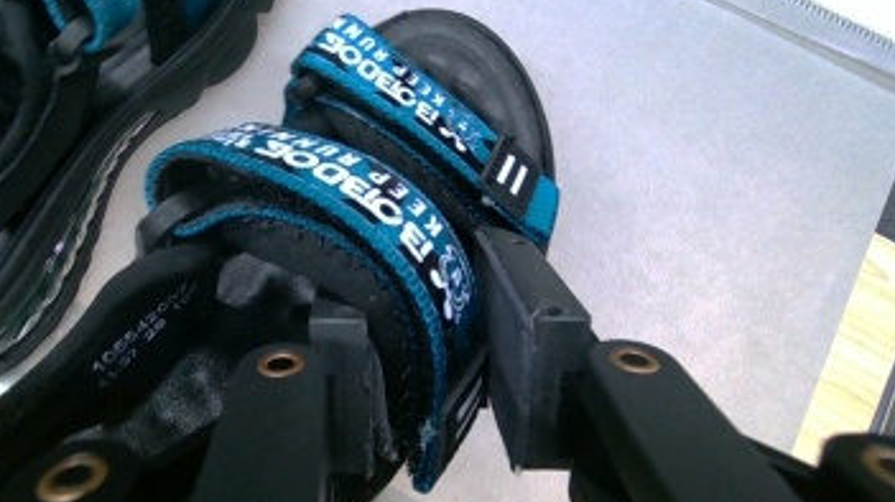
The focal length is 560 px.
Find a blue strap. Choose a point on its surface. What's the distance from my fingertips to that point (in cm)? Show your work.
Where the fingertips would meet: pixel (422, 264), depth: about 11.2 cm
Blue strap: pixel (350, 59), depth: about 10.3 cm
Ahead = object depth - fingertip depth = 10.3 - 11.2 = -0.9 cm
Right of the fingertips: about -1.4 cm
Down from the fingertips: about -3.8 cm
Distance = sqrt(ahead^2 + right^2 + down^2) = sqrt((-0.9)^2 + (-1.4)^2 + (-3.8)^2) = 4.1 cm
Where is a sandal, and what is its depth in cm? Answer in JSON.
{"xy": [85, 21], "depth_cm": 12.6}
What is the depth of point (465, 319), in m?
0.09
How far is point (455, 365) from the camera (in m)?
0.09
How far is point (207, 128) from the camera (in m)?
0.18
